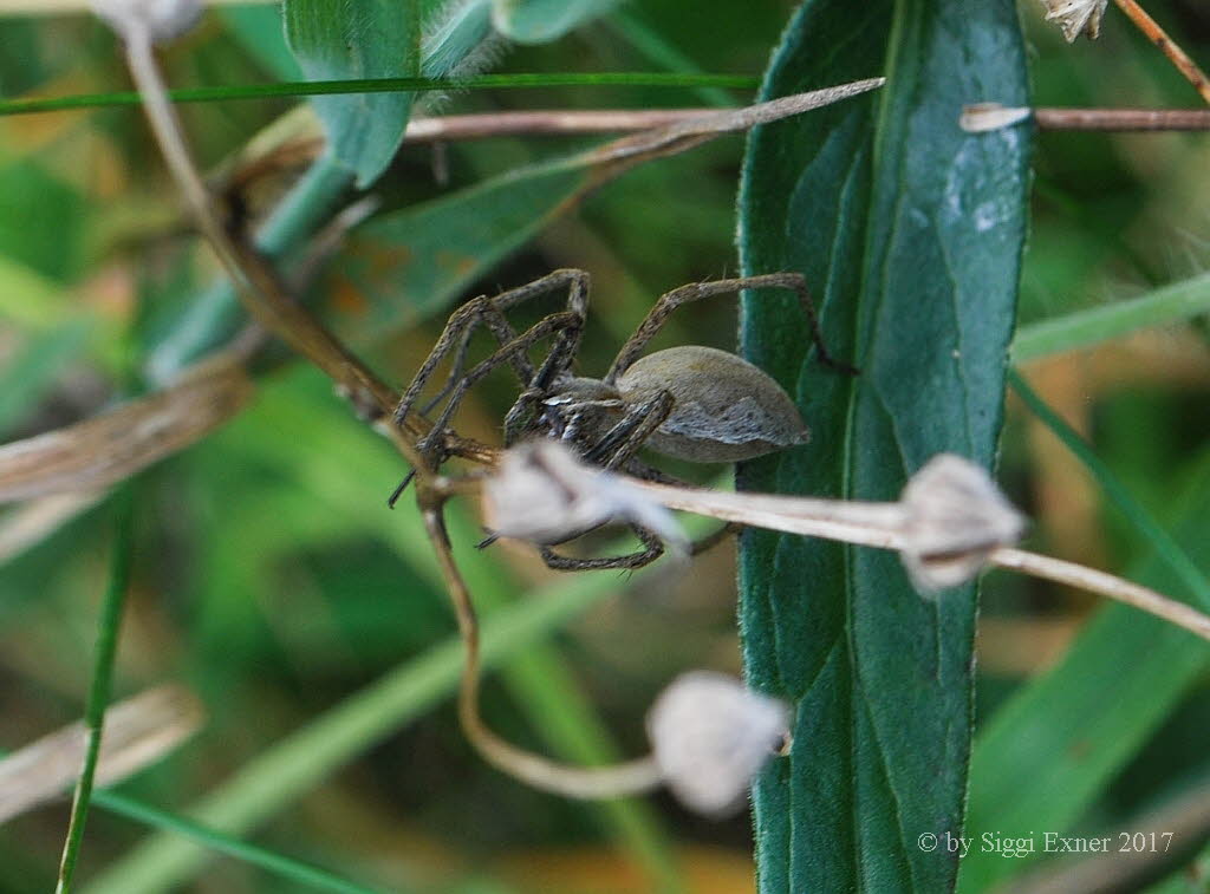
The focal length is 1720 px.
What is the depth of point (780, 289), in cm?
10.9
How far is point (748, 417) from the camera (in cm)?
10.6
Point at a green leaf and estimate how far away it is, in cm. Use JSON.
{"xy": [444, 246], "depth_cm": 13.1}
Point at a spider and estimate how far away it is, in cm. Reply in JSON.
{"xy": [624, 396], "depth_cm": 11.7}
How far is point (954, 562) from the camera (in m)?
0.084
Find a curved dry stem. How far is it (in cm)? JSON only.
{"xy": [468, 697], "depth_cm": 12.3}
